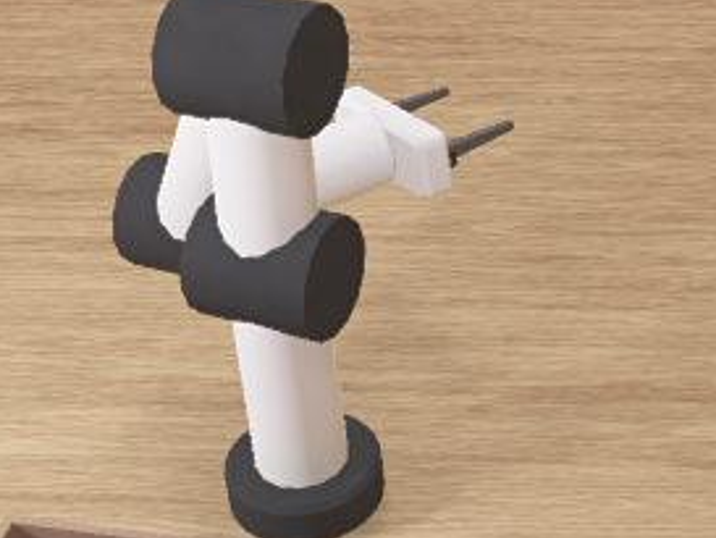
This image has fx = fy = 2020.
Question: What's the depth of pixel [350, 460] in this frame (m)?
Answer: roughly 1.36 metres

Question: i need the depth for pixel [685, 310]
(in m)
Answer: roughly 1.51 metres

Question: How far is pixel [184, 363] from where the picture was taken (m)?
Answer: roughly 1.52 metres

